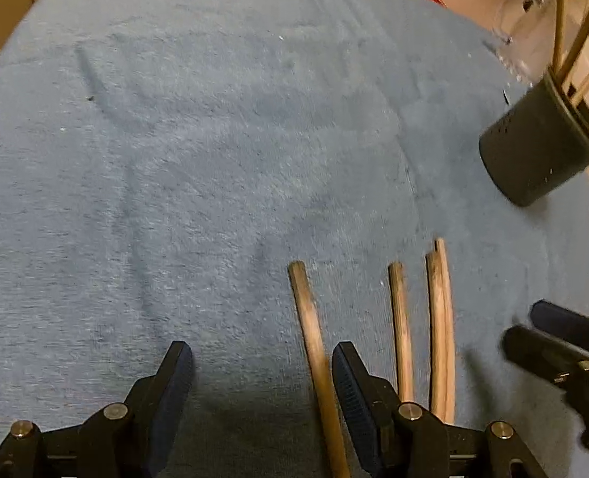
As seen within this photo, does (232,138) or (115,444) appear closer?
(115,444)

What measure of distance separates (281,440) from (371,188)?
137mm

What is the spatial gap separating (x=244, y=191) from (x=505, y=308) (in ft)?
0.588

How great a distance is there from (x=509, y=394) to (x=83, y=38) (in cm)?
38.4

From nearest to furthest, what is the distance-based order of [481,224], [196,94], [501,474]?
[501,474] → [196,94] → [481,224]

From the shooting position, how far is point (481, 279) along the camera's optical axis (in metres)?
0.181

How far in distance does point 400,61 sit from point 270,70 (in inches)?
5.10

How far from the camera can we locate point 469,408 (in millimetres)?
148

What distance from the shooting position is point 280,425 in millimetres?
121

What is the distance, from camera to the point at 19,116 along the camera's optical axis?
0.451 ft

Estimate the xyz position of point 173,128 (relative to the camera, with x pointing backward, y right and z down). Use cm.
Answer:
(-16.0, -6.3, -6.0)

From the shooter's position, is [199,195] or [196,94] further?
[196,94]

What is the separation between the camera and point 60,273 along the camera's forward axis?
0.385ft

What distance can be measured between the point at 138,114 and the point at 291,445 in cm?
18.4

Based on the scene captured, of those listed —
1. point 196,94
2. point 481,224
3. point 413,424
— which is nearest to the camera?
point 413,424

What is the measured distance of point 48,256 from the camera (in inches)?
4.64

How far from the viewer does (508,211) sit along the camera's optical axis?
217 millimetres

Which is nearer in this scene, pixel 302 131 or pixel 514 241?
pixel 302 131

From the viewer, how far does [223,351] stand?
0.126 m

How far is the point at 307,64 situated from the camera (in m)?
0.209

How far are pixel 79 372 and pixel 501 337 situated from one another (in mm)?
232

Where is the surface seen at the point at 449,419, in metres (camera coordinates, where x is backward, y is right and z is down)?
(-0.139, 0.084, 0.091)

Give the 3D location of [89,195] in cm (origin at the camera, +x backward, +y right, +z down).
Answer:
(-13.4, -9.7, -2.3)
